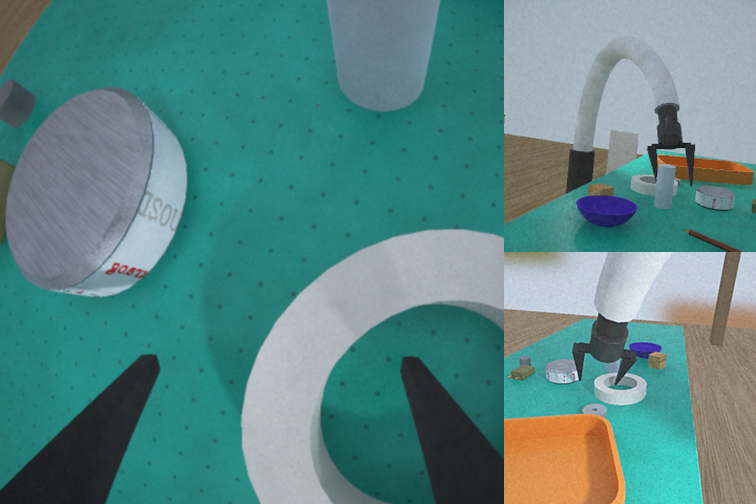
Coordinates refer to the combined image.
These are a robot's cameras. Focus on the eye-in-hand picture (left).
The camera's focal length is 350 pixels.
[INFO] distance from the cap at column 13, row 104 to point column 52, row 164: 4.6 in
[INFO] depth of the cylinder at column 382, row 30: 3.1 in
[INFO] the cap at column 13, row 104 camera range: 7.1 in
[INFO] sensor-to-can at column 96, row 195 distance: 4.3 in
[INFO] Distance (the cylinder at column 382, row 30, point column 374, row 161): 2.0 in
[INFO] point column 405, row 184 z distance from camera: 4.5 in
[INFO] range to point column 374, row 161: 4.7 in
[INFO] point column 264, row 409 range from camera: 3.6 in
